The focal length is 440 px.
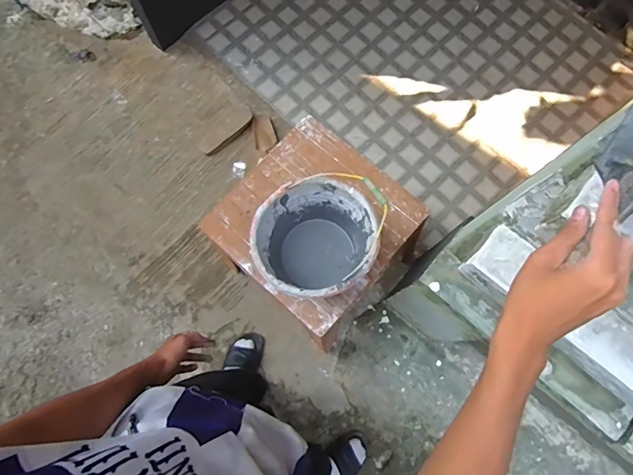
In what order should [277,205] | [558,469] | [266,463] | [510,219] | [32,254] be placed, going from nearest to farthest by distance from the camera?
1. [266,463]
2. [510,219]
3. [277,205]
4. [558,469]
5. [32,254]

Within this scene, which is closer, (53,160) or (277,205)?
(277,205)

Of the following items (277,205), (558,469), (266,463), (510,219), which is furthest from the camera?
(558,469)

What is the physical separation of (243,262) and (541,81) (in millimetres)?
1501

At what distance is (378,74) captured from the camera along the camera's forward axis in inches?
71.27

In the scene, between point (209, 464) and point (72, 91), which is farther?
point (72, 91)

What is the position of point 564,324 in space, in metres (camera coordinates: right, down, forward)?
(0.213, 0.074, 0.376)

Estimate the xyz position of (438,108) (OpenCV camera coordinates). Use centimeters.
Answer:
(49.8, -52.4, 177.9)

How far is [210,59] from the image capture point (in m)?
1.81

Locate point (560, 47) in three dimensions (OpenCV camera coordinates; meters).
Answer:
(1.038, -0.809, 1.863)

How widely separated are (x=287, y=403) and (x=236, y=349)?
10.22 inches

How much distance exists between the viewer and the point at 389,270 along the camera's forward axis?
1592 mm

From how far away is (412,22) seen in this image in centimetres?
189.7

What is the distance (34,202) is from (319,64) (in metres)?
1.23

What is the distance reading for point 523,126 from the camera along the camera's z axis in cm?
175.6

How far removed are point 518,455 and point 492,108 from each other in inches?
50.91

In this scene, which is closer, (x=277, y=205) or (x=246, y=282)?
(x=277, y=205)

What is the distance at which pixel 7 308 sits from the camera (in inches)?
60.89

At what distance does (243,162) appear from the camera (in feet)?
5.60

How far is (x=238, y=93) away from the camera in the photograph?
5.821ft

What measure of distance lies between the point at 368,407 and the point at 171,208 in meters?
1.02

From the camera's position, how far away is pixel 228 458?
0.46 metres

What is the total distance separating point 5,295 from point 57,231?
0.28m
